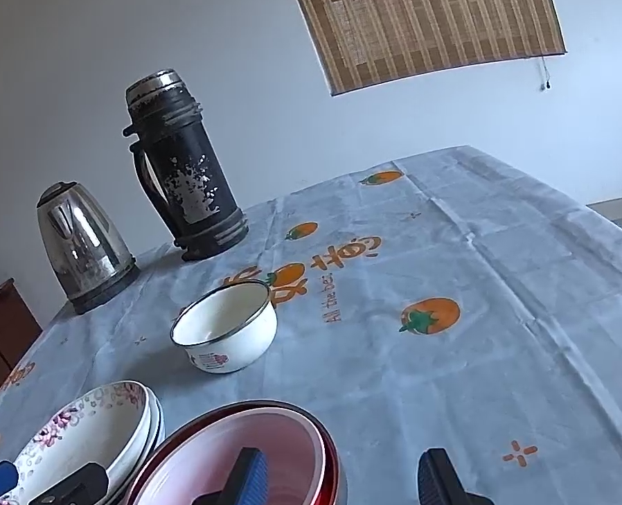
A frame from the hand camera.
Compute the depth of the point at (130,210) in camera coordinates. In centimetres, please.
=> Depth: 207.4 centimetres.
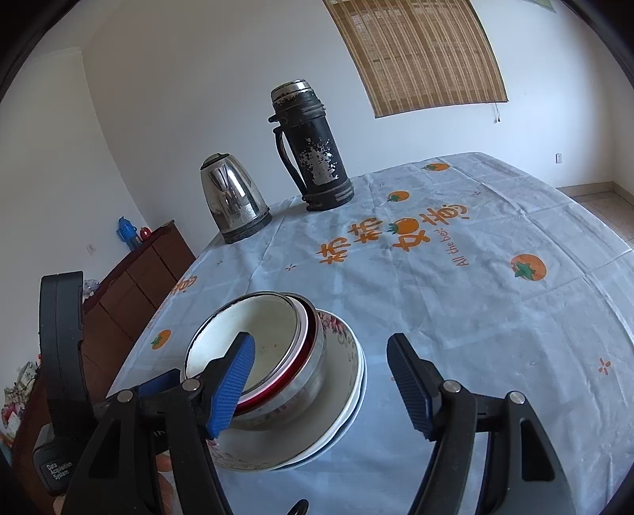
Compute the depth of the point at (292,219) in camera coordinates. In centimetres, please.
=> Depth: 62.4 centimetres.
